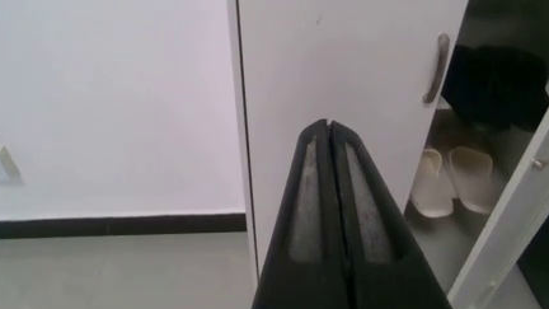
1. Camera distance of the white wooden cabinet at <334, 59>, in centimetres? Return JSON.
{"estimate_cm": 43.4}
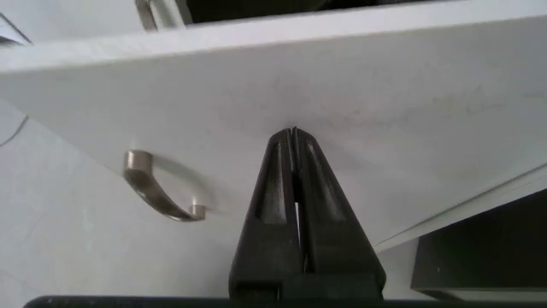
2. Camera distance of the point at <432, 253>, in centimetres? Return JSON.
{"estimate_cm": 77.0}
